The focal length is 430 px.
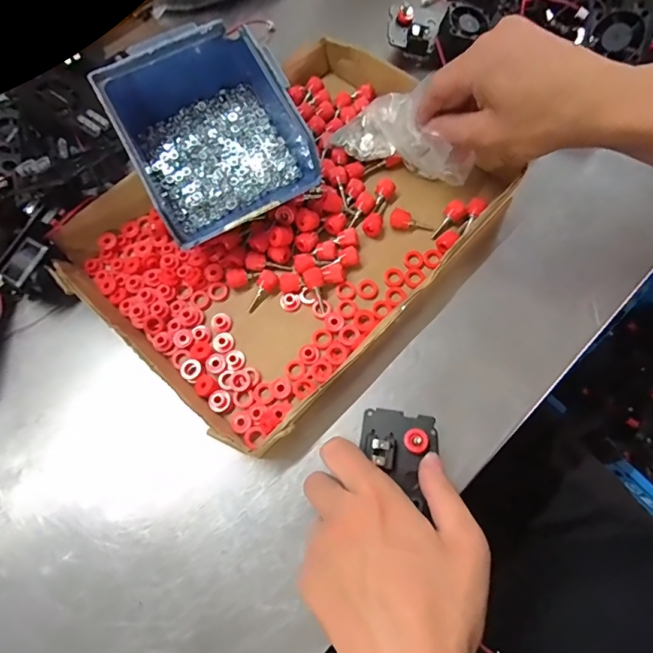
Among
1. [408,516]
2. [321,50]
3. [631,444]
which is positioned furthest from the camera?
[631,444]

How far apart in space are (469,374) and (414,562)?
0.489 ft

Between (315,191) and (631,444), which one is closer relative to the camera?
(315,191)

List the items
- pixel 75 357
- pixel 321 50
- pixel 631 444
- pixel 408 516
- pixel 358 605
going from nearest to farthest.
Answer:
pixel 358 605, pixel 408 516, pixel 75 357, pixel 321 50, pixel 631 444

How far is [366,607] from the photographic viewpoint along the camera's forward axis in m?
0.202

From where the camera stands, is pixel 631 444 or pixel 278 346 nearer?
pixel 278 346

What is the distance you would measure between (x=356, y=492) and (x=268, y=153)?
0.898ft

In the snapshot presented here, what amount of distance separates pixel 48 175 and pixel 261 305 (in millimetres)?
185

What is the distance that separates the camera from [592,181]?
37.9cm

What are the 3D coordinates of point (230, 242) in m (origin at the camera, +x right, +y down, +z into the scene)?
(-0.079, -0.068, 0.351)

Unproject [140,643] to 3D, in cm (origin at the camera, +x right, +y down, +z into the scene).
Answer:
(-12.2, 20.7, 28.1)

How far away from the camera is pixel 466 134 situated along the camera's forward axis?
305mm

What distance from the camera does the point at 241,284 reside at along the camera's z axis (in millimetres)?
340

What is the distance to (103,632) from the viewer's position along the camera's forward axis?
0.930ft

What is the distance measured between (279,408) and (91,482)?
0.473ft

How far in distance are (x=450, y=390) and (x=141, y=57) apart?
32.8 cm

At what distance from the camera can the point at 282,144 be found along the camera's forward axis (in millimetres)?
361

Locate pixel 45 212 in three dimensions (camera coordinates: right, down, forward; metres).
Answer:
(-0.213, -0.086, 0.327)

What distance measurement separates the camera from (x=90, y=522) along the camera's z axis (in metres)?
0.299

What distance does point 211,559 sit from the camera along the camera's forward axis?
0.957 feet

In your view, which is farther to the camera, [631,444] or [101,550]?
[631,444]

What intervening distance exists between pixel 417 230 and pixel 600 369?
0.730 metres

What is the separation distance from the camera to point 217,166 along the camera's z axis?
0.357 meters
